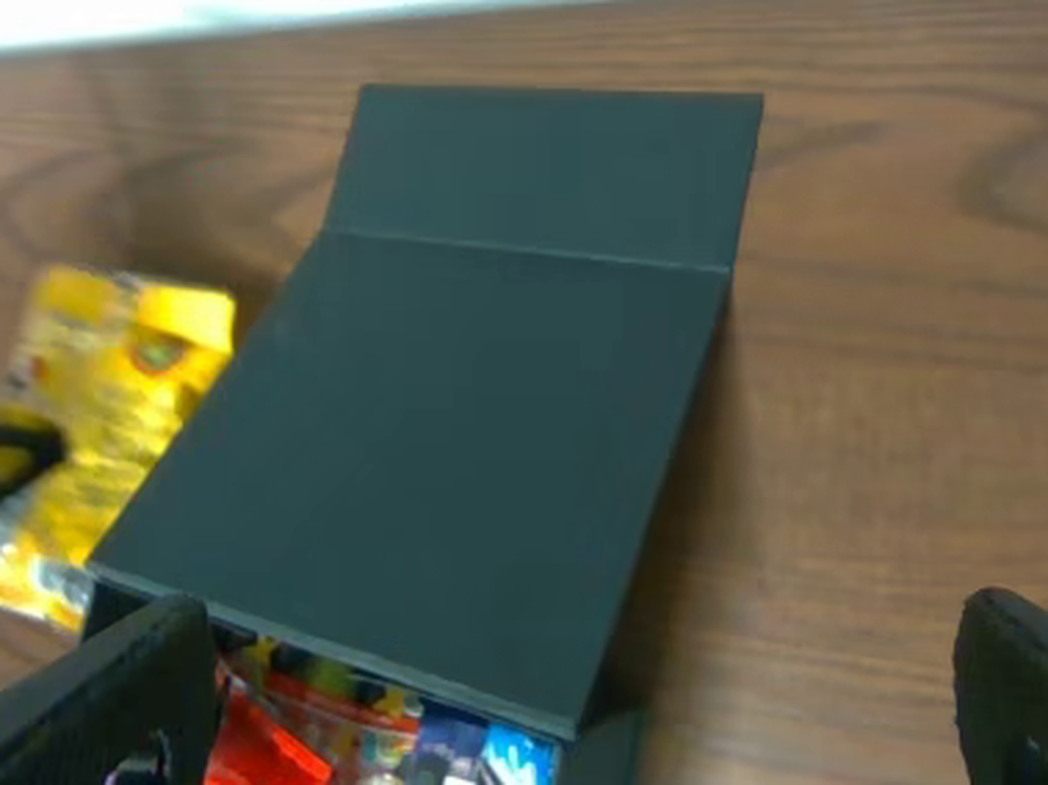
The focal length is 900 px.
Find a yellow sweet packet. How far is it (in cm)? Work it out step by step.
Pixel: (123, 341)
Edges: (20, 610), (147, 280)
Size in the image = √((147 - 20)² + (610 - 280)²) = 354 px
Actual size ≈ 15.6 cm
Distance = focal length × actual size / size in the image = 900 × 15.6 / 354 = 39.7 cm
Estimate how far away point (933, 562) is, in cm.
30.7
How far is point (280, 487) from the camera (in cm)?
33.3
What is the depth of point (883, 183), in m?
0.34
